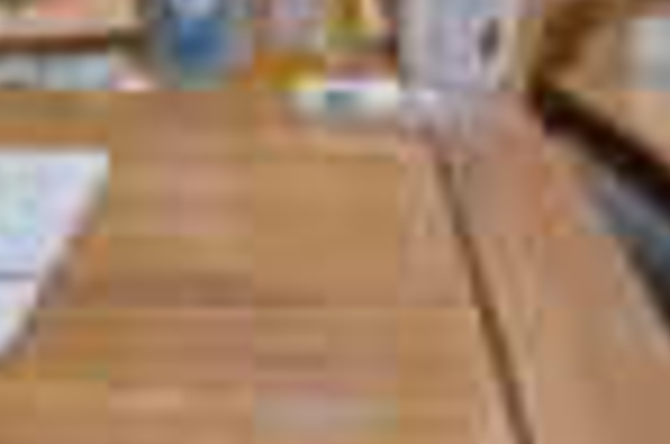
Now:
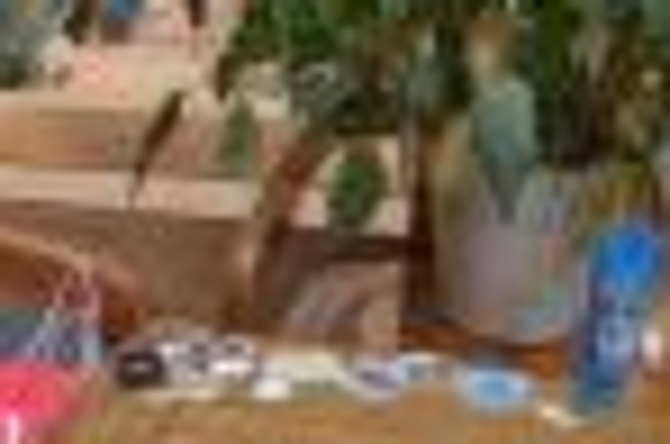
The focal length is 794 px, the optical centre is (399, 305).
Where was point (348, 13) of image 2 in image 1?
out of view
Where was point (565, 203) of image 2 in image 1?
out of view
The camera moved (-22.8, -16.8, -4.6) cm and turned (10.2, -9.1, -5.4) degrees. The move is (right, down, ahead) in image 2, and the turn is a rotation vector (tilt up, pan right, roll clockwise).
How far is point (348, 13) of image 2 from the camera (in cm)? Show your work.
Same point in image 1: out of view, so can't triangulate
Estimated depth ≈ 118.2 cm
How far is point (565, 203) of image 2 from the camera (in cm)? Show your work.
Same point in image 1: out of view, so can't triangulate
Estimated depth ≈ 101.9 cm
